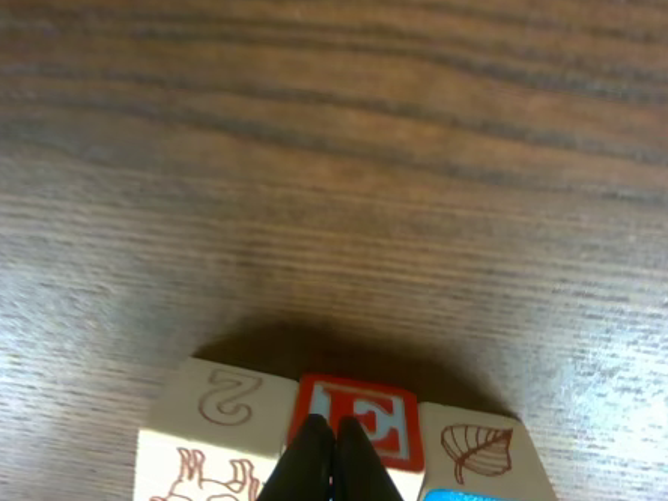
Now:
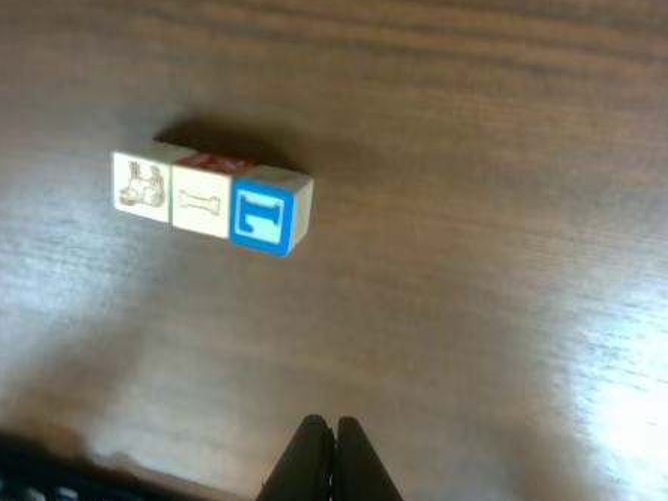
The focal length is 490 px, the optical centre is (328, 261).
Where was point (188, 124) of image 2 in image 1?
[276, 329]
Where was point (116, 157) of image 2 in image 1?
[146, 436]
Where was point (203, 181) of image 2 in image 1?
hidden
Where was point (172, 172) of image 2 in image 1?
hidden
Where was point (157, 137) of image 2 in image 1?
[204, 350]
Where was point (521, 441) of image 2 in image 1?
out of view
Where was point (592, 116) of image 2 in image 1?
out of view
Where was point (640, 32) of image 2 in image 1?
out of view
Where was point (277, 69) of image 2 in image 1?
[480, 239]
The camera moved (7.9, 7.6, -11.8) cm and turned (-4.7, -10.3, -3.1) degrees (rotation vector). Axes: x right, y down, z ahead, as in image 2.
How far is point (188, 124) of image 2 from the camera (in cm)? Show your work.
In image 1: (276, 329)
Lens distortion: small
Corrected for the turn = (276, 329) rotated by (4.7, 10.3, 3.1) degrees = (362, 288)
Parallax in x = 362 - 188 = 174 px
Pixels from centre = 362 - 328 = 34 px
Depth = (focal length * move right - pixels from centre * move ahead) / parallax = (490 * 7.9 - 34 * (-11.8)) / 174 = (3871 - (-401.2)) / 174 = 4272.2 / 174 = 24.6 cm
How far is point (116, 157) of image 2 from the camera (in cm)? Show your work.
In image 1: (146, 436)
Lens distortion: small
Corrected for the turn = (146, 436) rotated by (4.7, 10.3, 3.1) degrees = (237, 378)
Parallax in y = 378 - 157 = 221 px
Pixels from centre = 378 - 261 = 117 px
Depth = (focal length * move down - pixels from centre * move ahead) / parallax = (490 * 7.6 - 117 * (-11.8)) / 221 = (3724 - (-1380.6)) / 221 = 5104.6 / 221 = 23.1 cm
